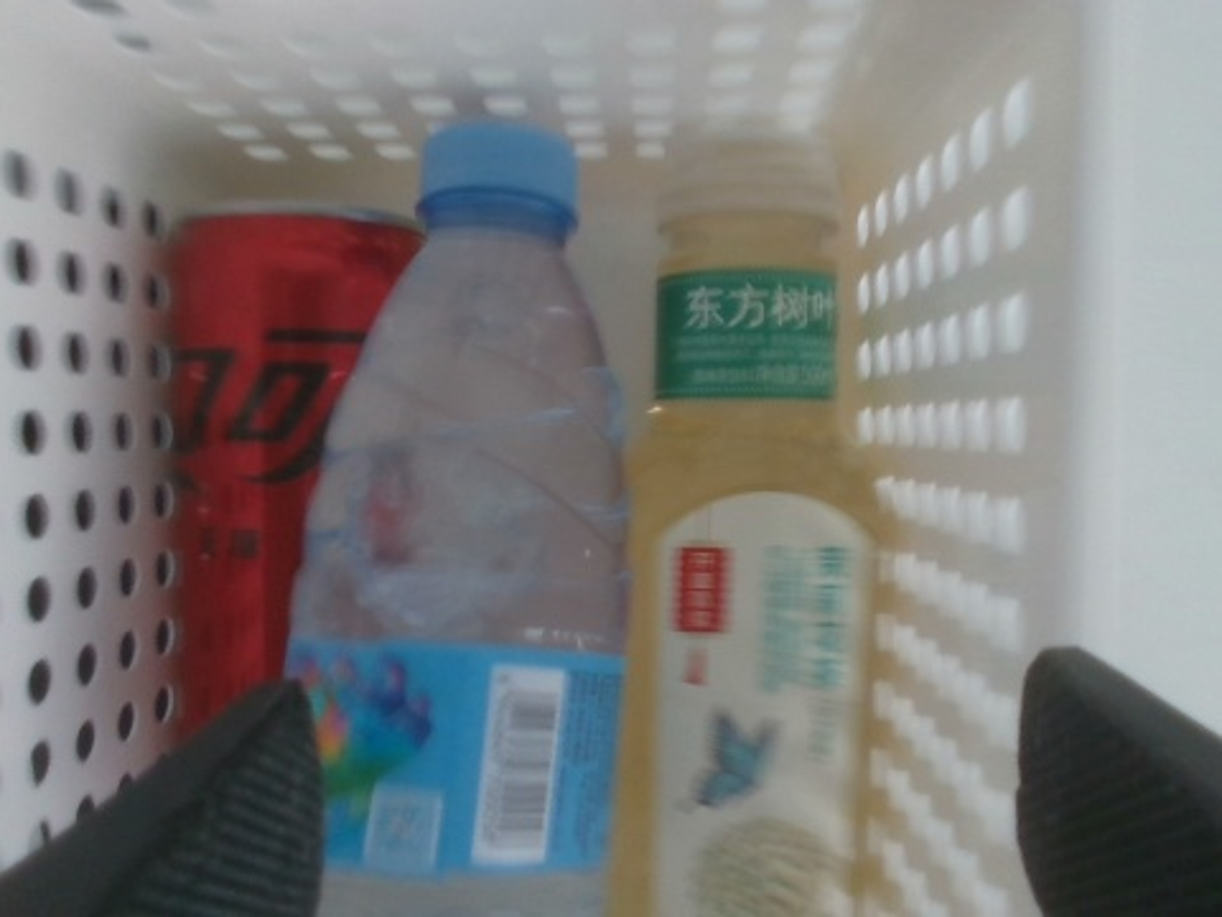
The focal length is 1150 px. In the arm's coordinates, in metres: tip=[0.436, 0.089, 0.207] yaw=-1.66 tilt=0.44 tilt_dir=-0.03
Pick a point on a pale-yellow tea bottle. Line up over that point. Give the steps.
Pale-yellow tea bottle: at (757, 561)
Spot straight below the gripper: (690, 640)
Offset right in the picture ~ 0.015 m
Offset up in the picture ~ 0.015 m
Picture right, in the arm's axes = (cos(yaw), sin(yaw)) = (cos(-1.66), sin(-1.66)) = (-0.089, -0.996)
Picture up, in the arm's axes = (-sin(yaw), cos(yaw)) = (0.996, -0.089)
Move = offset right * picture right + offset up * picture up = 0.015 * (-0.089, -0.996) + 0.015 * (0.996, -0.089) = (0.014, -0.016) m
Goal = tip + move = (0.436, 0.089) + (0.014, -0.016) = (0.450, 0.073) m
Length of the move = sqrt(0.014**2 + (-0.016)**2) = 0.021 m
Lined up already (within 0.02 m)? 0.021 >= 0.02, so no
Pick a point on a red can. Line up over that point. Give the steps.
Red can: at (248, 459)
Spot straight below the gripper: (690, 640)
Offset right in the picture ~ -0.090 m
Offset up in the picture ~ 0.040 m
Picture right, in the arm's axes = (cos(yaw), sin(yaw)) = (cos(-1.66), sin(-1.66)) = (-0.089, -0.996)
Picture up, in the arm's axes = (-sin(yaw), cos(yaw)) = (0.996, -0.089)
Move = offset right * picture right + offset up * picture up = -0.090 * (-0.089, -0.996) + 0.040 * (0.996, -0.089) = (0.048, 0.086) m
Goal = tip + move = (0.436, 0.089) + (0.048, 0.086) = (0.484, 0.175) m
Length of the move = sqrt(0.048**2 + 0.086**2) = 0.098 m
Lined up already (within 0.02 m)? 0.098 >= 0.02, so no
